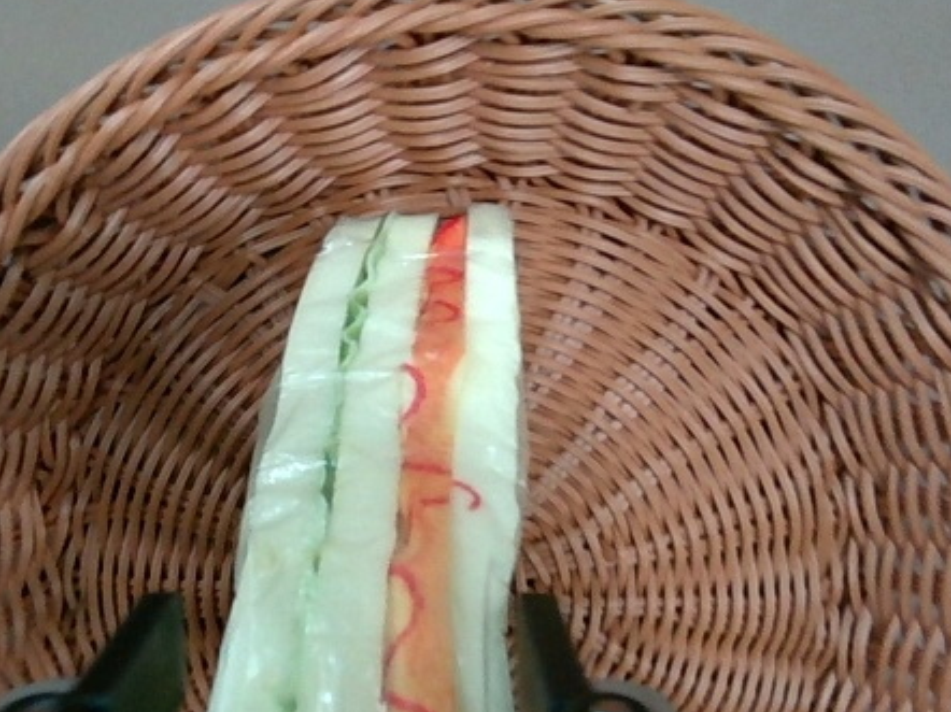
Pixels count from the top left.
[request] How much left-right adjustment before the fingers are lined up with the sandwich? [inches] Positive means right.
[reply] 0.2
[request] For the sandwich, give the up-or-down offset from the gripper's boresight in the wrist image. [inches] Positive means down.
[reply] -0.8
